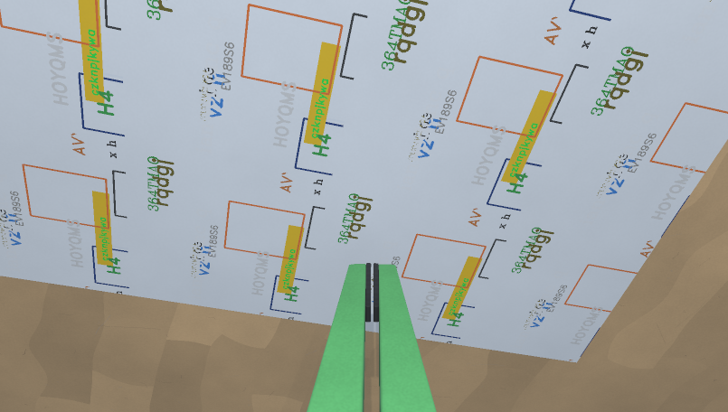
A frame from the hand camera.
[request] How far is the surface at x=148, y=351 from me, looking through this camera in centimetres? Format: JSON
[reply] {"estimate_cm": 26.9}
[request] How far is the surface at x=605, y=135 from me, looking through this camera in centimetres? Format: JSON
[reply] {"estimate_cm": 20.2}
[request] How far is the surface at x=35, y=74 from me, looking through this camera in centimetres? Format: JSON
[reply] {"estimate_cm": 18.8}
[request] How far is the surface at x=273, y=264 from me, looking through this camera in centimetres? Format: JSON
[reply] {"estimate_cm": 23.7}
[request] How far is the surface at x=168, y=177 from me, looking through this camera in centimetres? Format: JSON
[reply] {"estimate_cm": 21.2}
